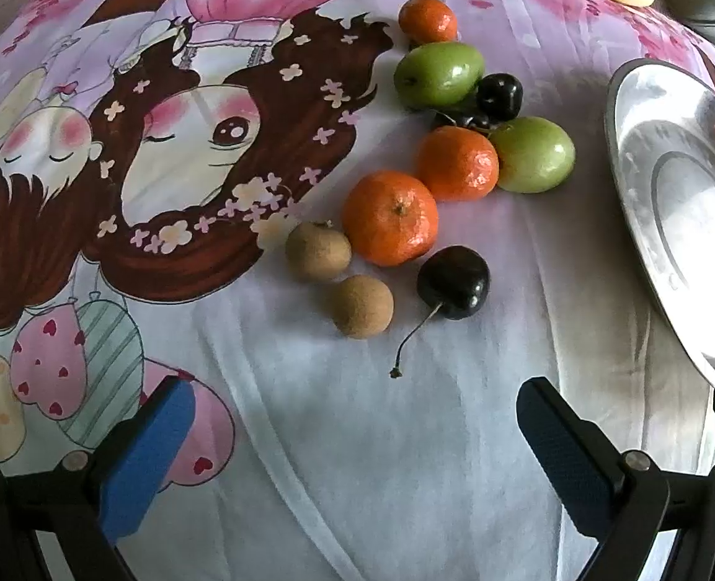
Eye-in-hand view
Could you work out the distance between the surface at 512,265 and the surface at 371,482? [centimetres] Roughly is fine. 13 centimetres.
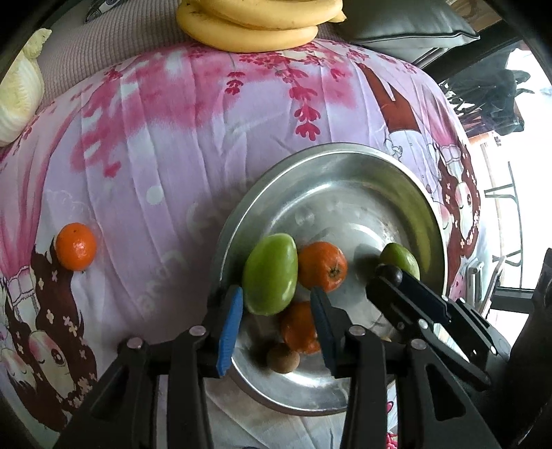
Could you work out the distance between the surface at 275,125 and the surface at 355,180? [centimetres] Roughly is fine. 9 centimetres.
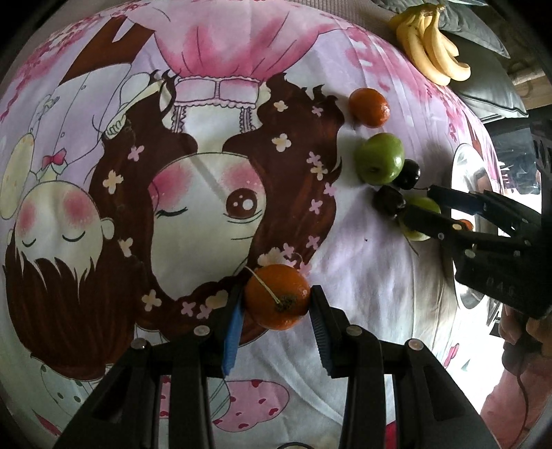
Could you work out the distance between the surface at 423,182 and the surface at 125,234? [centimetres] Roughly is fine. 27 centimetres.
